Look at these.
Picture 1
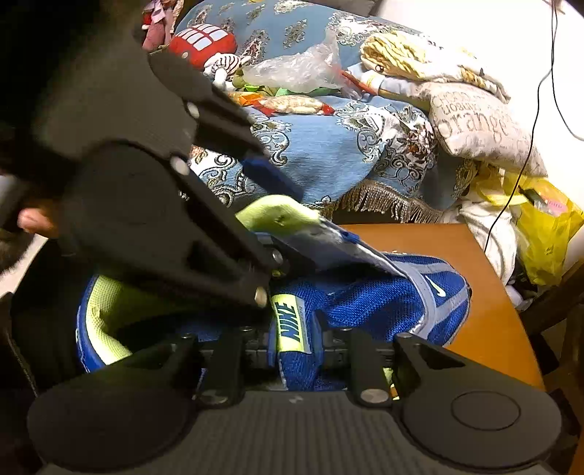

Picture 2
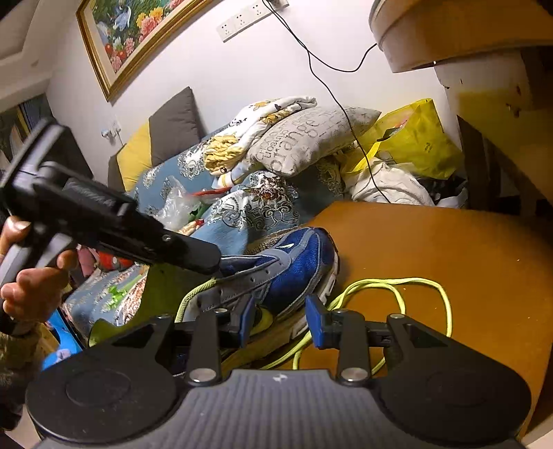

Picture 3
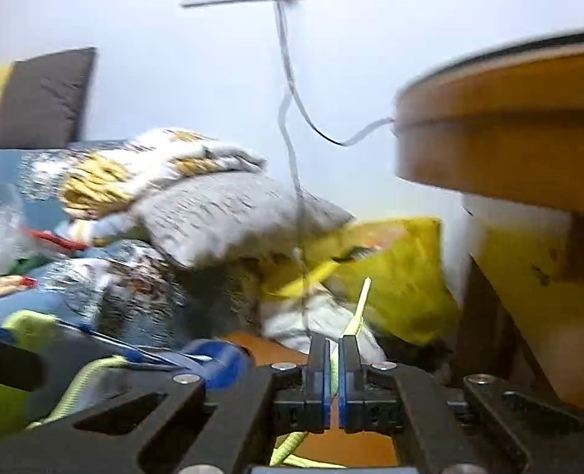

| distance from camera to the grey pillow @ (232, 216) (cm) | 69.6 |
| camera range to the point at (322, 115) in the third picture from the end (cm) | 35.5 |
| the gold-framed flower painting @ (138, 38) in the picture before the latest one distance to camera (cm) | 95.6 |
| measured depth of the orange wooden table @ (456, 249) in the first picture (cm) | 32.7 |
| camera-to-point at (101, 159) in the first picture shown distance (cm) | 5.1 |
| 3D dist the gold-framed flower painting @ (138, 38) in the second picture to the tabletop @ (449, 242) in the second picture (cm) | 166.9 |
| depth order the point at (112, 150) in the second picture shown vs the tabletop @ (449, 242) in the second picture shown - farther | point at (112, 150) in the second picture shown |
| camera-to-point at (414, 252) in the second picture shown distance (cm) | 27.4 |
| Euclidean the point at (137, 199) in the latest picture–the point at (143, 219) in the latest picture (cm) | 5.1 |
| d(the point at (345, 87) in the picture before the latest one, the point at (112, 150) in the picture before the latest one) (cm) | 168.9 |
